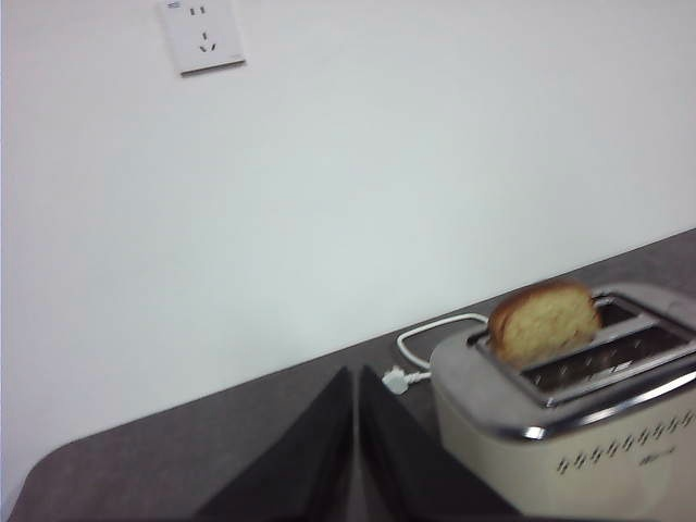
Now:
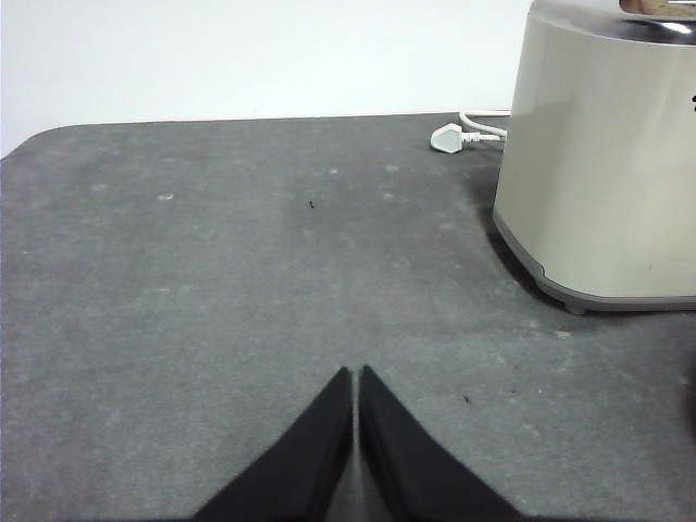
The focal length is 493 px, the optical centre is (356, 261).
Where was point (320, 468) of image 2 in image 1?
on the gripper
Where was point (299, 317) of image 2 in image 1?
out of view
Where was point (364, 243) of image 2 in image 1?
out of view
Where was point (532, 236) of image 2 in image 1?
out of view
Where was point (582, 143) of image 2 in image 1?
hidden
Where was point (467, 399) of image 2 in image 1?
out of view
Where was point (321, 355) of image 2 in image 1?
out of view
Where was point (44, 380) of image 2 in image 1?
out of view
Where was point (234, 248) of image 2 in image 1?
out of view
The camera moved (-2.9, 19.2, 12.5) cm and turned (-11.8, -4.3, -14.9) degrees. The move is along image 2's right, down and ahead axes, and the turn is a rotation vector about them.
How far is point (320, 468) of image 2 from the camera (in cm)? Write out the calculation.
In image 1: it moves with the camera, so can't triangulate
Depth by eye ≈ 7.9 cm
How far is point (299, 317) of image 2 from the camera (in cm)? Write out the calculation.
In image 1: out of view, so can't triangulate
Depth by eye ≈ 33.5 cm
